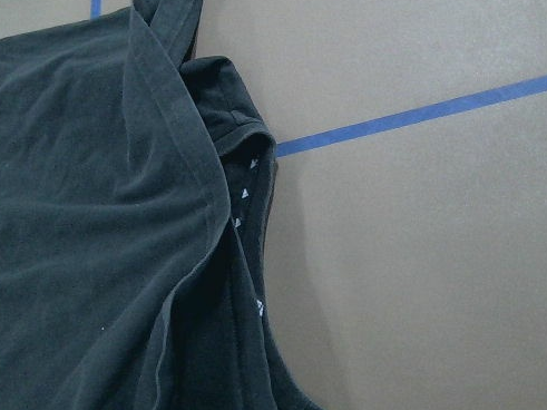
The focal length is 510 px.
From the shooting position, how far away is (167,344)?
0.30 metres

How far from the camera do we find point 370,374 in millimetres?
268

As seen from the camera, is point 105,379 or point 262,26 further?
point 262,26

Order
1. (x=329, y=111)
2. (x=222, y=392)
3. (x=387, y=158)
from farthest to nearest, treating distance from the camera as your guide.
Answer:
(x=329, y=111), (x=387, y=158), (x=222, y=392)

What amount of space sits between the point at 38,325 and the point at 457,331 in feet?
0.87

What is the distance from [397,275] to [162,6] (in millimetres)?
266

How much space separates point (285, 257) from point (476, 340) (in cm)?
11.7

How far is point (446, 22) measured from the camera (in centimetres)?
33.4

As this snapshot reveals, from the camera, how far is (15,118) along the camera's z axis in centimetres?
42.7

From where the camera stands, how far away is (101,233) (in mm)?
357

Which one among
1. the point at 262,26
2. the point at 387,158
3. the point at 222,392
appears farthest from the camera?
the point at 262,26

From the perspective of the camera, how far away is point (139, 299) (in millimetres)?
323

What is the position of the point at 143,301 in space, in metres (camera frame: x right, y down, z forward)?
(-0.080, 0.060, 0.322)

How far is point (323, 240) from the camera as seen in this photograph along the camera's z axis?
0.31 metres

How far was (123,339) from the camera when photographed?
1.032ft

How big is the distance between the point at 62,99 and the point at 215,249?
19.7 centimetres

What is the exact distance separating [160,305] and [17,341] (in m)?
0.11

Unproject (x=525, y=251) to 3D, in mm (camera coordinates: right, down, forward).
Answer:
(133, 24, 265)

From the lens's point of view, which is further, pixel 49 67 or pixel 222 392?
pixel 49 67

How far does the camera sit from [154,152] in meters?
0.35

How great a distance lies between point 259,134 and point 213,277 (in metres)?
0.10

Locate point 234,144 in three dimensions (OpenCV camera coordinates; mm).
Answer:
(-25, -39, 339)

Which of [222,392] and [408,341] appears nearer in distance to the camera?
[408,341]
